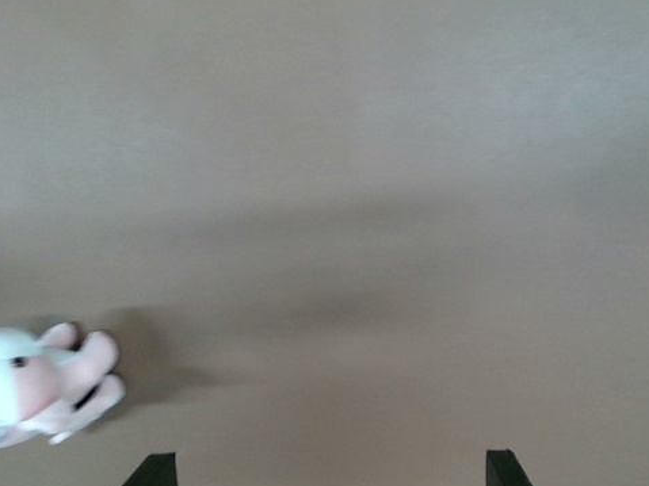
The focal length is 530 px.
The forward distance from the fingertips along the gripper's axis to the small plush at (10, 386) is 0.305 m.
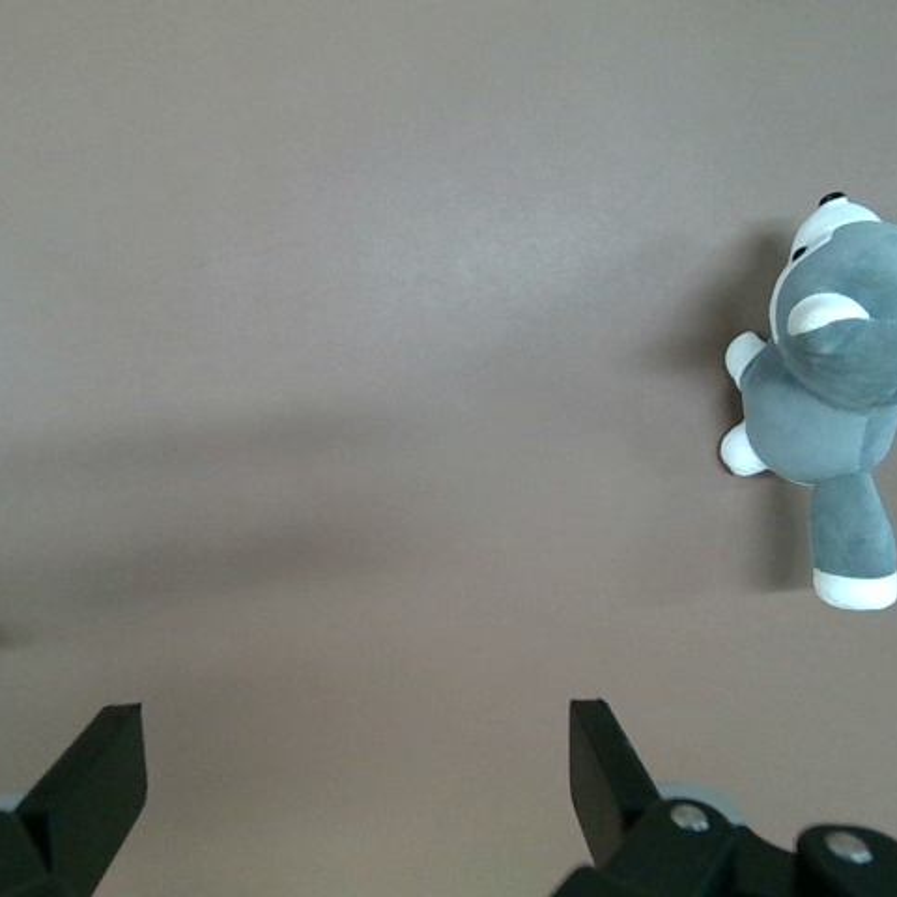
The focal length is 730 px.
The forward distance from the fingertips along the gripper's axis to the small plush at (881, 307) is 0.251 m.
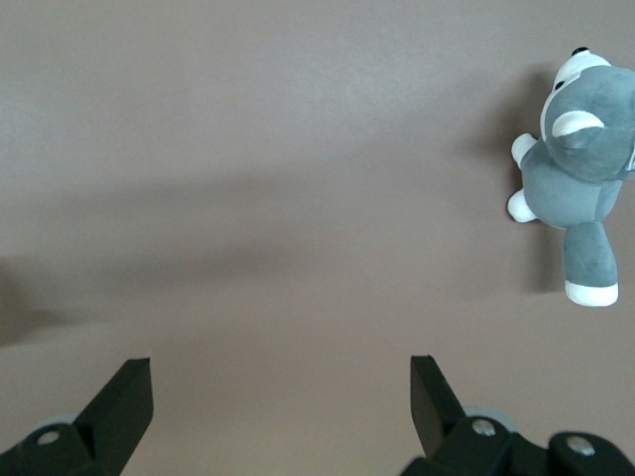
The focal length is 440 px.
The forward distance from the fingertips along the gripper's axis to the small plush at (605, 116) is 0.242 m.
